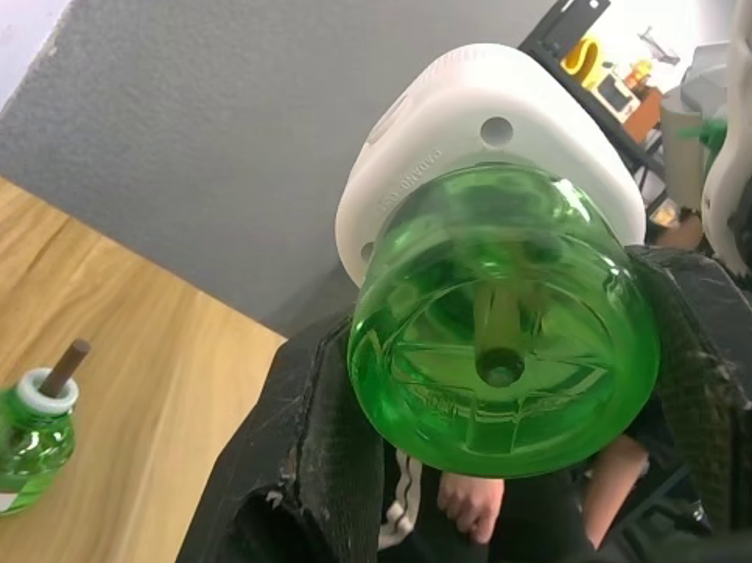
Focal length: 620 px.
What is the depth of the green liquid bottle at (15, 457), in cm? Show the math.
Actual span ≈ 5.2 cm
Endpoints: (15, 386), (15, 512)
Apparent span = 512 − 386 = 126 px
Depth = focal length × actual span / apparent span = 620 × 5.2 / 126 = 25.6 cm
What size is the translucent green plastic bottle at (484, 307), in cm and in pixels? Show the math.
Actual span ≈ 5.0 cm
Endpoints: (430, 183), (554, 468)
Apparent span = √((554 − 430)² + (468 − 183)²) = 311 px
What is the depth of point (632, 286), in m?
0.083
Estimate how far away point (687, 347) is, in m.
0.073
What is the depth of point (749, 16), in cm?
15.4
